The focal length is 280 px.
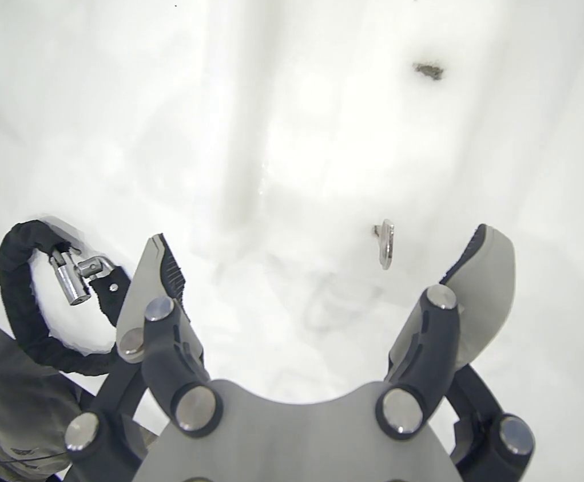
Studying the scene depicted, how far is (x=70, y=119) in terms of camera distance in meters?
0.229

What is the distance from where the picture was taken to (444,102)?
0.428 feet

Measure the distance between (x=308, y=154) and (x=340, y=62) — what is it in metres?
0.054

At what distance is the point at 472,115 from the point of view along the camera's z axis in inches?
5.08

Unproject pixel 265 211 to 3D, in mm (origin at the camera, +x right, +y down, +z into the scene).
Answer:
(-20, -20, 188)

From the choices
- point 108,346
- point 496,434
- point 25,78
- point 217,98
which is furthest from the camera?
point 108,346

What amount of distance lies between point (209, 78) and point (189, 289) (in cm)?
18.0

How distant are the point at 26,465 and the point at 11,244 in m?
0.816

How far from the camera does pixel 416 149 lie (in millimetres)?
144

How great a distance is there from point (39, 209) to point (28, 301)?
138mm

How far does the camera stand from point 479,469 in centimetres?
6.2

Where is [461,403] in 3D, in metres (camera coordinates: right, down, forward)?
(0.051, 0.050, 0.081)

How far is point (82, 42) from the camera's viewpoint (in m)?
0.198

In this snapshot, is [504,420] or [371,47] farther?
[371,47]

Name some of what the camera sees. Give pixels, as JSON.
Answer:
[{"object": "small silver key", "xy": [388, 243]}]

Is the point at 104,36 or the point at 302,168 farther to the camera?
the point at 104,36

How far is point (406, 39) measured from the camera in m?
0.125

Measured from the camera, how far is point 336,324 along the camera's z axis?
22.2 cm
